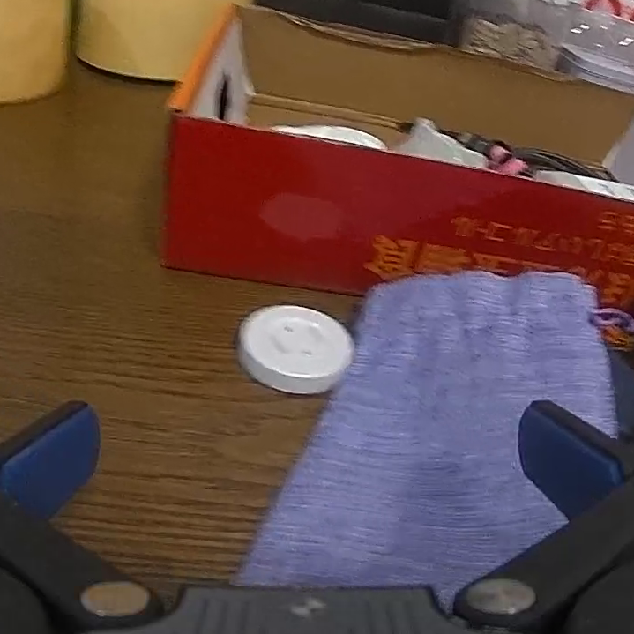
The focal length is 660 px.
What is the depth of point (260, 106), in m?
0.466
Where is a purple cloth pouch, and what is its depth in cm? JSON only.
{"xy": [409, 488], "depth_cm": 17.4}
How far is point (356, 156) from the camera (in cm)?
24.7
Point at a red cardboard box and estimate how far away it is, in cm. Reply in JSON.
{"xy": [257, 202], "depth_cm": 25.9}
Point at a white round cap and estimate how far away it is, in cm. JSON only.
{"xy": [296, 349], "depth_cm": 23.7}
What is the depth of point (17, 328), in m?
0.230
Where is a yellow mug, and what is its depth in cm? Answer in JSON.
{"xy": [3, 23], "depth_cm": 37.3}
